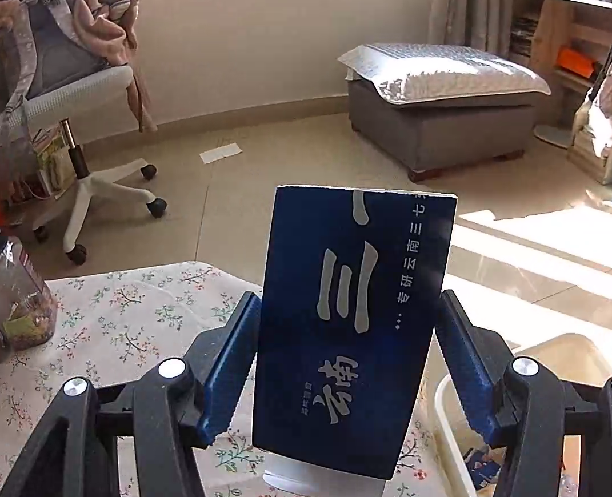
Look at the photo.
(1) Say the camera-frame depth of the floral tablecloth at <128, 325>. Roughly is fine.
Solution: About 0.41m.
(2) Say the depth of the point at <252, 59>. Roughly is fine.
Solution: About 1.45m.
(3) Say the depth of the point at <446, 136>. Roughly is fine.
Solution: About 1.00m.
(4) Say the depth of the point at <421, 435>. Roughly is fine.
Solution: About 0.28m.
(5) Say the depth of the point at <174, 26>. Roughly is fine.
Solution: About 1.30m.
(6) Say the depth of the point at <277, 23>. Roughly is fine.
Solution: About 1.36m.
